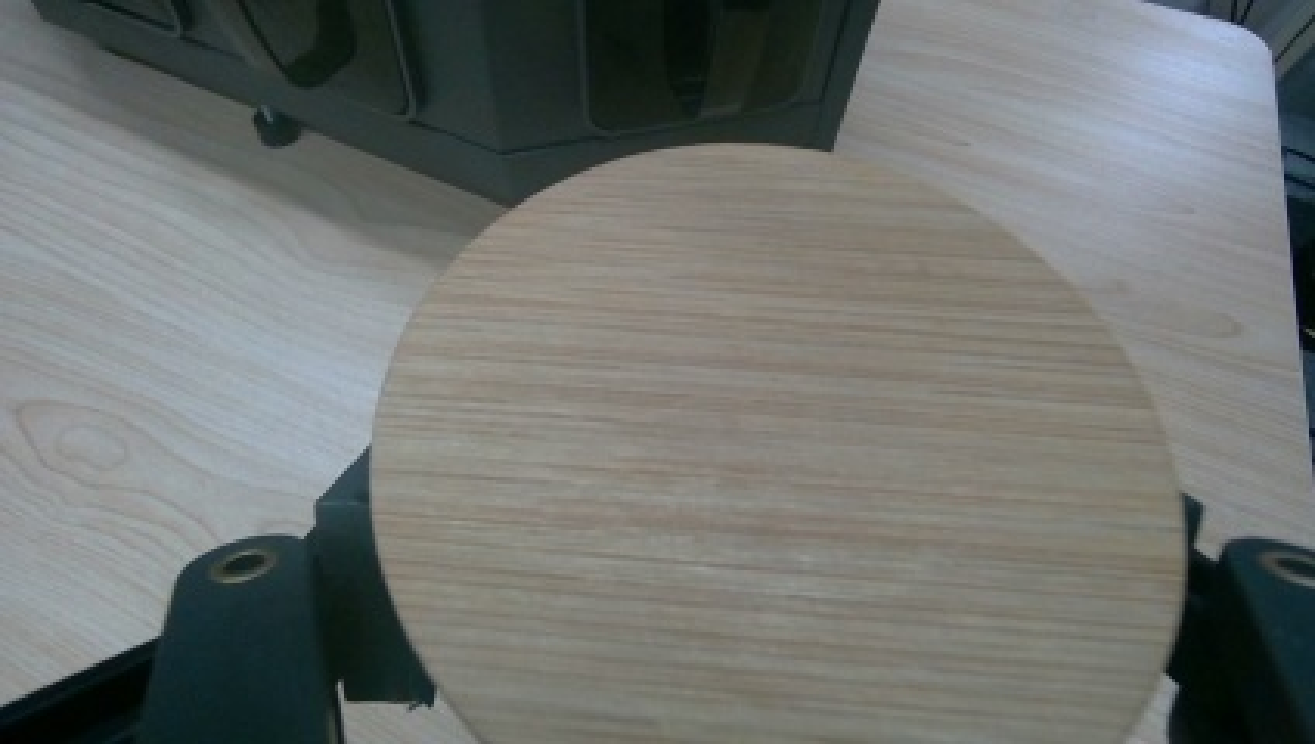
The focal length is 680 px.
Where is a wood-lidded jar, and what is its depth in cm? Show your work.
Position in the image: (776, 451)
Edge pixels: (373, 443), (1164, 443)
Size in the image = 1164 - 373 = 791 px
Real size: about 7.8 cm
Depth = focal length * real size / size in the image = 680 * 7.8 / 791 = 6.7 cm
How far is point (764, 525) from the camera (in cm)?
6.2
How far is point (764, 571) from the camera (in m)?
0.061
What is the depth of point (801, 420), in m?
0.066
